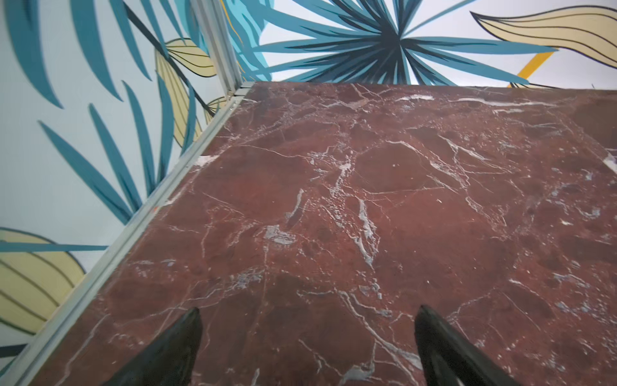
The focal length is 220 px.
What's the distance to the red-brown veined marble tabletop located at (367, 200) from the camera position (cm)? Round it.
22
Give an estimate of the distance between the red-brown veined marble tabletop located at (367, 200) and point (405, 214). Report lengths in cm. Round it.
4
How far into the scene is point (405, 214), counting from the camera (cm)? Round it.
21
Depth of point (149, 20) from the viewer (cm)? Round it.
29
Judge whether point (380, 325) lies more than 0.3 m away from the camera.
Nope
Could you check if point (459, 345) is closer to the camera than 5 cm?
Nope
